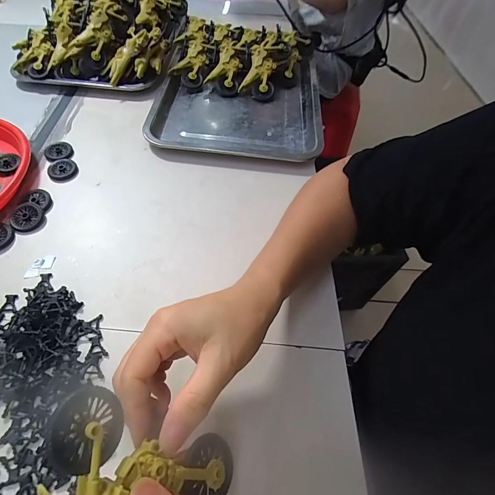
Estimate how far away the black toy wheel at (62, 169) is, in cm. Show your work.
Edge pixels: (47, 170), (78, 170)
Physical size ≈ 4.3 cm
Apparent size = 78 − 47 = 31 px
Focal length ≈ 320 px
Depth = focal length × physical size ÷ apparent size = 320 × 4.3 ÷ 31 = 44.4 cm
